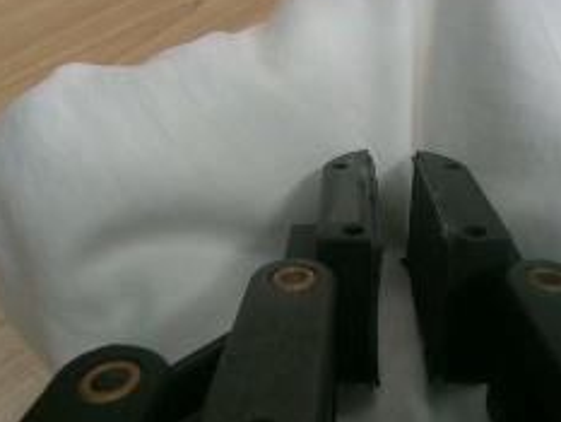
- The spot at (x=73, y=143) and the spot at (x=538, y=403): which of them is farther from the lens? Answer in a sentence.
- The spot at (x=73, y=143), it's more distant.
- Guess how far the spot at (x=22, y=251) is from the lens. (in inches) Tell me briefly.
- Roughly 4.1 in.
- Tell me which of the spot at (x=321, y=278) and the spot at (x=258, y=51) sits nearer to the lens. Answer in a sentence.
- I'd say the spot at (x=321, y=278).
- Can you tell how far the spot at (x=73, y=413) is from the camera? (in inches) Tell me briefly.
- 2.2 in from the camera.
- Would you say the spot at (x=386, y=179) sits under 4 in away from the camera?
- No.
